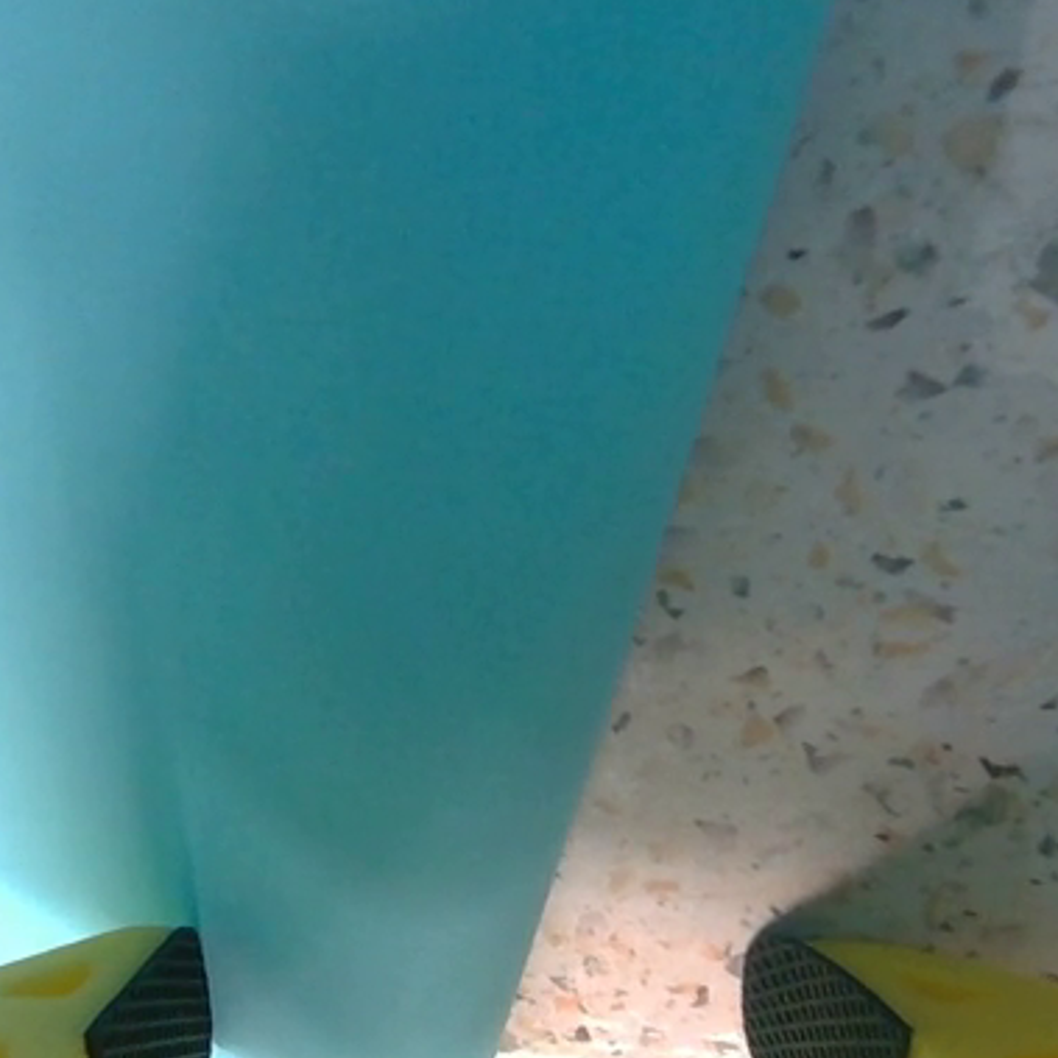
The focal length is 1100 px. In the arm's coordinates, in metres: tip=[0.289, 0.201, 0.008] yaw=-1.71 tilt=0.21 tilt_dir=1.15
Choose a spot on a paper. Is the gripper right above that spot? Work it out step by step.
Paper: at (143, 453)
Going straight down, the gripper lands at: (502, 962)
Gap right in the image ~ -0.027 m
Gap up in the image ~ 0.046 m
Image right, in the arm's axes = (cos(yaw), sin(yaw)) = (cos(-1.71), sin(-1.71)) = (-0.139, -0.990)
Image up, in the arm's axes = (-sin(yaw), cos(yaw)) = (0.990, -0.139)
Move = gap right * image right + gap up * image up = -0.027 * (-0.139, -0.990) + 0.046 * (0.990, -0.139) = (0.049, 0.020) m
New position = tip + move = (0.289, 0.201) + (0.049, 0.020) = (0.338, 0.221) m
Distance to move = sqrt(0.049**2 + 0.020**2) = 0.053 m
Lined up (within 0.02 m)? 0.053 >= 0.02, so no
